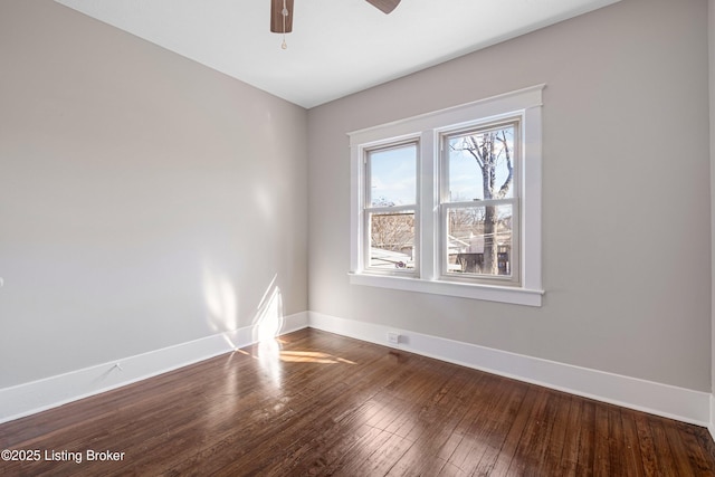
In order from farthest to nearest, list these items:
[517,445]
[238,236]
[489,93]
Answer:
[238,236] > [489,93] > [517,445]

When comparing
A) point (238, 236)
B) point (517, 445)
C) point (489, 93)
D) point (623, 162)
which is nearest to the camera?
point (517, 445)

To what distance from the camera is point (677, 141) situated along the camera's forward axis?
208 cm

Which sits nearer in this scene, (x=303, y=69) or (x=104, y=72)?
(x=104, y=72)

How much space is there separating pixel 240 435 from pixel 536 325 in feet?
7.63

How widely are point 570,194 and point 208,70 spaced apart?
346 cm

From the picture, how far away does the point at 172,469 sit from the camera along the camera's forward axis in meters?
1.66

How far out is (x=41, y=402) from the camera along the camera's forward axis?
220 cm

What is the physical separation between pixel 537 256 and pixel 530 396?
1073 millimetres

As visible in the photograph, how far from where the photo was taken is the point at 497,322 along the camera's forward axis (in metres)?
2.75

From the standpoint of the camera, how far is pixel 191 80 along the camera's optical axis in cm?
300

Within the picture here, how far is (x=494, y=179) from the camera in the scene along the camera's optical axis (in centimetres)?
286

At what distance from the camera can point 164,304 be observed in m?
2.83

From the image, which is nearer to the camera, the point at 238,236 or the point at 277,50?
the point at 277,50

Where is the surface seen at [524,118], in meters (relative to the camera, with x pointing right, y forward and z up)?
(1.39, 2.62, 1.00)

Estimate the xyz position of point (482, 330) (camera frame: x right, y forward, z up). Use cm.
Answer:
(112, 283, -82)

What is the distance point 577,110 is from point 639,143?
48 cm

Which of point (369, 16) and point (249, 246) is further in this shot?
point (249, 246)

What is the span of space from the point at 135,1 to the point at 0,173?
149cm

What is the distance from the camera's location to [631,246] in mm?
2223

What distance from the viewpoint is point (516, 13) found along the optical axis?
93.5 inches

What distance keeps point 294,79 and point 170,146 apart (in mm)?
1442

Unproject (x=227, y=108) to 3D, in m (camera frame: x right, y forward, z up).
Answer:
(-1.36, 3.28, 1.35)
